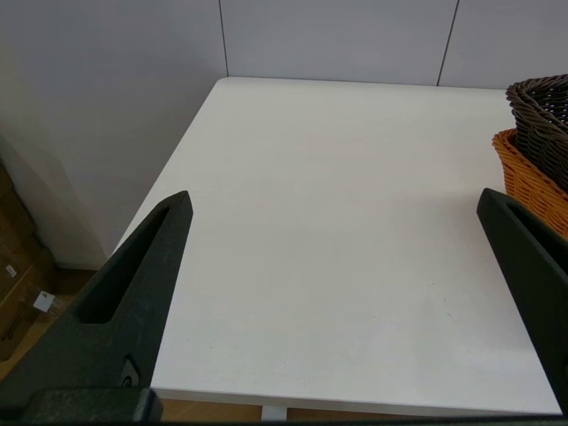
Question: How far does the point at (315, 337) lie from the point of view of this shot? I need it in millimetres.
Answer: 314 millimetres.

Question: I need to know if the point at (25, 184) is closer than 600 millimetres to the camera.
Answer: No.

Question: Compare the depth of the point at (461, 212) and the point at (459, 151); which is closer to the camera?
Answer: The point at (461, 212).

